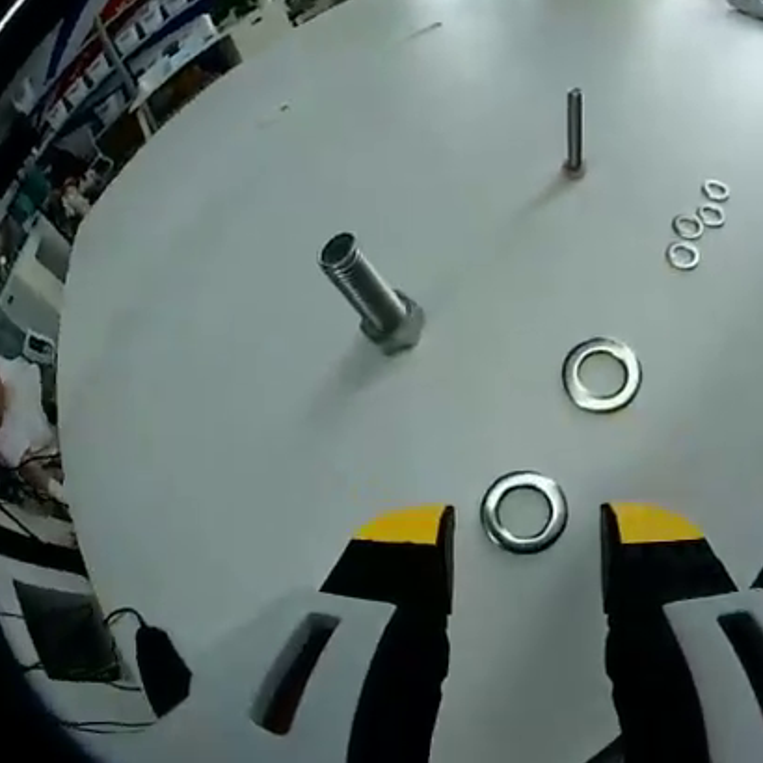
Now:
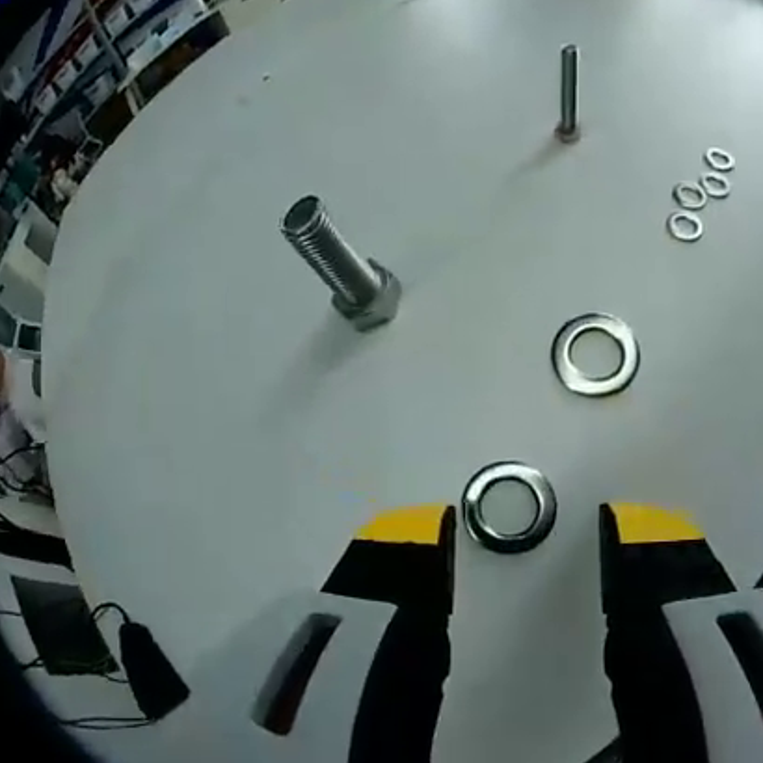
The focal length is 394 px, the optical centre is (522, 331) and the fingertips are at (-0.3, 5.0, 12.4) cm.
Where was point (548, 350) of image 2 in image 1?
[558, 371]
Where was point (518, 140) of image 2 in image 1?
[526, 176]
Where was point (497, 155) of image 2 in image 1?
[508, 191]
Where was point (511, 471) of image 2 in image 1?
[527, 479]
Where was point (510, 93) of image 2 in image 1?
[519, 129]
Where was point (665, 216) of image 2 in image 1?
[664, 247]
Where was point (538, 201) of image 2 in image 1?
[545, 235]
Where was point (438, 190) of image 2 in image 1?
[454, 224]
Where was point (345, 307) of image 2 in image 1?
[373, 333]
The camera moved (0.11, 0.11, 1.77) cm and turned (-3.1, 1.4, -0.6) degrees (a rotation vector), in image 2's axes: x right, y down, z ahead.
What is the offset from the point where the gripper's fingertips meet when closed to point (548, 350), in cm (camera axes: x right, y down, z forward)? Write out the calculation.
Same point in image 1: (558, 371)
Lens distortion: small
Corrected for the turn = (558, 371) rotated by (3.1, -1.4, 0.6) degrees = (548, 350)
Disparity in x = 548 - 548 = 0 px, too small to triangulate
Depth by eye ≈ 16.5 cm
Right of the camera = (x - centre x) * depth / focal length = (548 - 522) * 16.5 / 394 = 1.1 cm
Down from the camera = (y - centre y) * depth / focal length = (350 - 331) * 16.5 / 394 = 0.8 cm
From the fingertips = (right, down, depth) - fingertips = (1.1, 0.8, 16.5) - (-0.3, 5.0, 12.4) = (1.4, -4.2, 4.1) cm
Would the fingertips close on that exact spot? no
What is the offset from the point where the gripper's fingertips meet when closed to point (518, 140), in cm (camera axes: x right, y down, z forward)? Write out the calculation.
Same point in image 1: (526, 176)
Lens distortion: too large to triangulate
Depth by eye ≈ 21.8 cm
Right of the camera ≈ -0.2 cm
Down from the camera ≈ -11.5 cm
From the fingertips = (right, down, depth) - fingertips = (-0.2, -11.5, 21.8) - (-0.3, 5.0, 12.4) = (0.1, -16.5, 9.4) cm
Would the fingertips close on that exact spot? no
